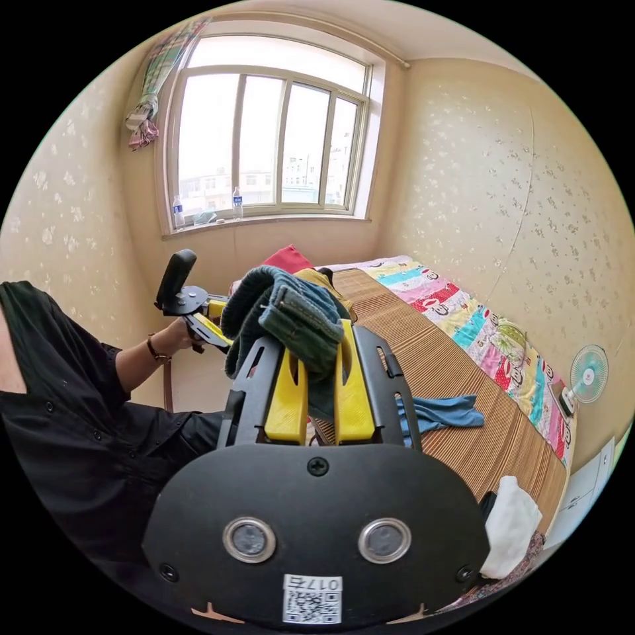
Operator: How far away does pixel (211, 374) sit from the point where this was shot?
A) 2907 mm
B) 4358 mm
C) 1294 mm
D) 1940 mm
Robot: C) 1294 mm
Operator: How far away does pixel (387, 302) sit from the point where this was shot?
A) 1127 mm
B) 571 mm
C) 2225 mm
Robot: A) 1127 mm
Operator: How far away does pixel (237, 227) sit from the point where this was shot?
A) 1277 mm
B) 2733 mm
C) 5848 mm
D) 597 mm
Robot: A) 1277 mm
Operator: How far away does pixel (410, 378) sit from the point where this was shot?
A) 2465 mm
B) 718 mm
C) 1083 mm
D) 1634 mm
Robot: B) 718 mm
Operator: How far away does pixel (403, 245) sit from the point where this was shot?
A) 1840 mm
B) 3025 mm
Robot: A) 1840 mm
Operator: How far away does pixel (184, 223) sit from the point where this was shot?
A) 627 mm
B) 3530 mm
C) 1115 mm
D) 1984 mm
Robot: C) 1115 mm
